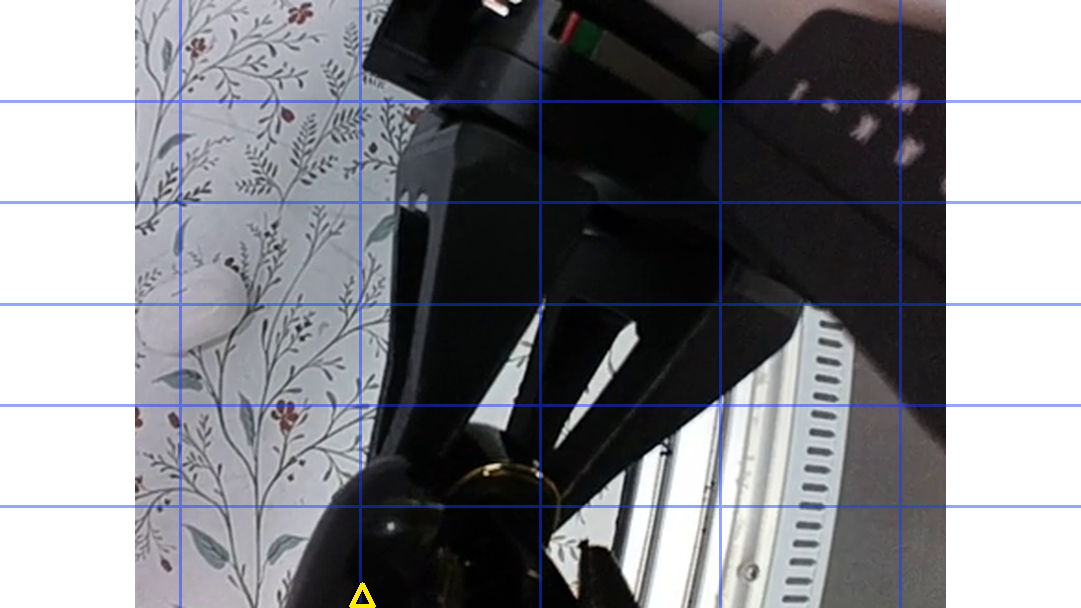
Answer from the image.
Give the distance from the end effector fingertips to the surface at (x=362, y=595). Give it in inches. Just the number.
1.0
